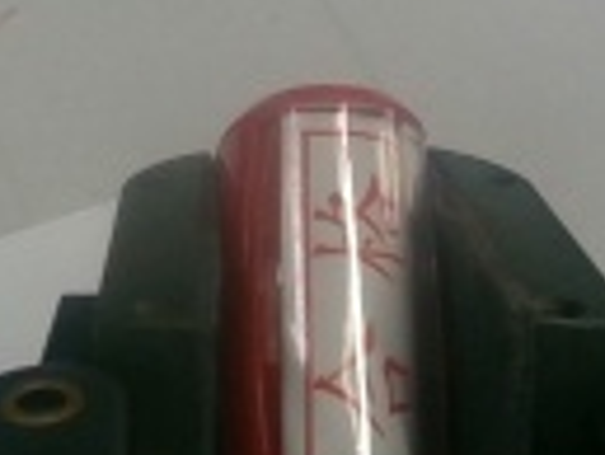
### Depth estimate for the red stamp at 325,335, please. No need to be exact. Say it as you would aloud.
eighty-nine millimetres

### I'm wondering how far the spot at pixel 297,143 is from the spot at pixel 457,419. No need to be exact. Say it as you would aloud.
twenty-nine millimetres

### How far off is the spot at pixel 189,100 from whoever took this picture? No need to be exact. Say it as you would aloud.
two hundred forty-five millimetres

### In this picture, how far from the camera is the spot at pixel 133,30? No need to be exact. Say it as you would aloud.
two hundred fifty-six millimetres

### How far away does the spot at pixel 457,419 sit from the point where this was shot? No need to be exact. Say it as you would aloud.
eighty-eight millimetres

### camera-to-spot at pixel 16,236 minus camera-to-spot at pixel 297,143? No need to be exact. Say it as you would aloud.
one hundred twenty-five millimetres

### Find the distance between the spot at pixel 269,180 and the camera. No need to be exact. Say it as you would aloud.
ninety-five millimetres

